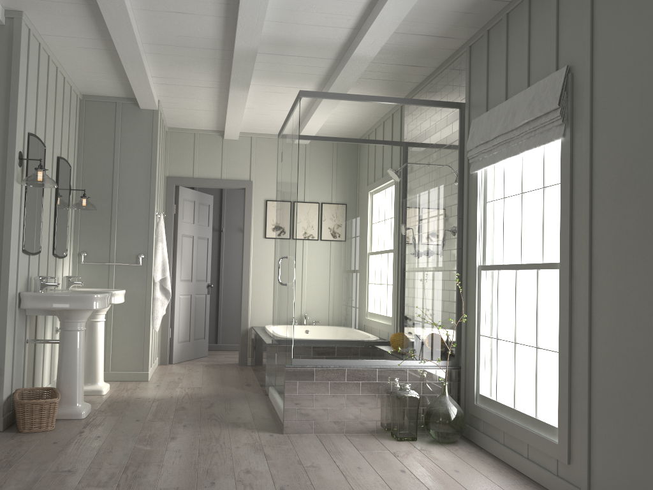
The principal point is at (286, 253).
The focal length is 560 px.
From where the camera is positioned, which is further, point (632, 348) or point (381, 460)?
point (381, 460)

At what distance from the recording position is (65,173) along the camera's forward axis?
16.4ft

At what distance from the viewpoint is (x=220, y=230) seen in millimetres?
7993

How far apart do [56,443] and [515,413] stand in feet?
9.04

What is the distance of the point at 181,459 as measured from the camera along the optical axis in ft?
10.6

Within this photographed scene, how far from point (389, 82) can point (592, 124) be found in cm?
247

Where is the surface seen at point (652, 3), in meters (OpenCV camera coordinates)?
(1.52, -1.04, 2.34)

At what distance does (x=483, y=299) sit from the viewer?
3.71 metres

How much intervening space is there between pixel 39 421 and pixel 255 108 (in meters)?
3.59

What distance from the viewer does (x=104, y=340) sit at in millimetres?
5474

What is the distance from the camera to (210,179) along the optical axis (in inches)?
263

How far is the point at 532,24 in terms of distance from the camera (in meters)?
3.23

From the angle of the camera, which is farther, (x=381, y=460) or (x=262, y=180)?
(x=262, y=180)

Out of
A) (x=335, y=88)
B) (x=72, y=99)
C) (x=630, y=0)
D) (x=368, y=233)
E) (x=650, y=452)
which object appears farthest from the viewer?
(x=72, y=99)

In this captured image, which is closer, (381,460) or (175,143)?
(381,460)

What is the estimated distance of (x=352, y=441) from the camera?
3.68 m

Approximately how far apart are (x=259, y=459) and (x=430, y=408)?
1.21 metres

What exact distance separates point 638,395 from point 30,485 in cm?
280

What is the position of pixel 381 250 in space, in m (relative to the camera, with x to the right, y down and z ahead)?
(0.66, -0.02, 3.97)

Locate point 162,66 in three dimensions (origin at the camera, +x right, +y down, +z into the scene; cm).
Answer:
(-103, -156, 470)

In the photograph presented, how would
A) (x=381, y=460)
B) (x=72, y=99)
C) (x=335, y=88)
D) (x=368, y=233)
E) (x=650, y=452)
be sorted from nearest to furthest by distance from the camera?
(x=650, y=452)
(x=381, y=460)
(x=368, y=233)
(x=335, y=88)
(x=72, y=99)

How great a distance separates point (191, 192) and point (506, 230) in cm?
429

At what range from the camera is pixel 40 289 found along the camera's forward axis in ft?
13.5
